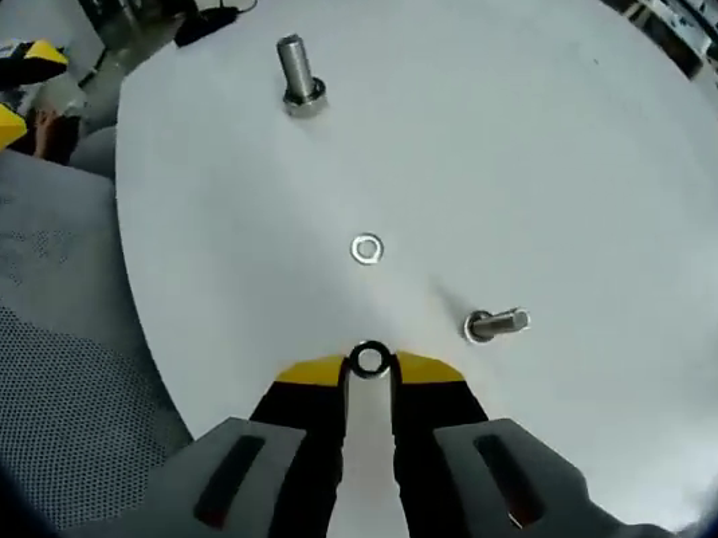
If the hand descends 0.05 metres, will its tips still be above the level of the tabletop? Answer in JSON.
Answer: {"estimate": false}
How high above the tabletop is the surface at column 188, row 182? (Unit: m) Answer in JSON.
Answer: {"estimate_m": 0.000}
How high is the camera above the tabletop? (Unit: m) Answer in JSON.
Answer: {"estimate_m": 0.161}
